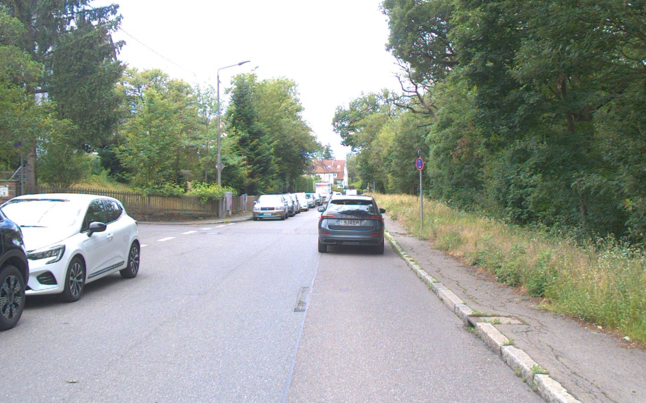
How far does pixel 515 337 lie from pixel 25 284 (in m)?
5.45

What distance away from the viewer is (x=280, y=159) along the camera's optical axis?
6502cm

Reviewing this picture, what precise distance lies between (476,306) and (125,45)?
23.2 metres

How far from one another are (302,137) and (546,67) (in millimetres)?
57258

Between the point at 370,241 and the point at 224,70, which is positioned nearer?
the point at 370,241

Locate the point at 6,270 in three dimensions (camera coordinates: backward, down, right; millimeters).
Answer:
(-7261, 718, -3438)

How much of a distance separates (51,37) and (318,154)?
153ft

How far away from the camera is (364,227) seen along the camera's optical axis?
1598 cm

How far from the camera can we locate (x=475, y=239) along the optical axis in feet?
48.7

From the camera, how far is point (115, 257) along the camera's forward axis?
35.2 ft

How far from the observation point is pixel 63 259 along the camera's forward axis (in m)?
8.77

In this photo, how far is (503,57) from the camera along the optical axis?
63.0 ft

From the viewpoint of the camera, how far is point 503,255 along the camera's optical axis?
11.9 m

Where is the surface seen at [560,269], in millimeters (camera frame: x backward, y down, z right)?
(-9138, 914, 3347)

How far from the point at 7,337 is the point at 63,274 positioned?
1882mm

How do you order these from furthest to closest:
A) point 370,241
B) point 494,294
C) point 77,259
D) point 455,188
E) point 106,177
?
point 455,188
point 106,177
point 370,241
point 494,294
point 77,259

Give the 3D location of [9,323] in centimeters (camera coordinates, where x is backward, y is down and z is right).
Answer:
(-710, 124, -333)

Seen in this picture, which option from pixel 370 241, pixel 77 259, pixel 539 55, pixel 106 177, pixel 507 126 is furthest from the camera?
pixel 106 177

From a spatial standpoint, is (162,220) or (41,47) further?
(162,220)

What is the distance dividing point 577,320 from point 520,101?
1219cm

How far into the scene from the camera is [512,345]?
6362 mm

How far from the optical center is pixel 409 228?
2644 centimetres
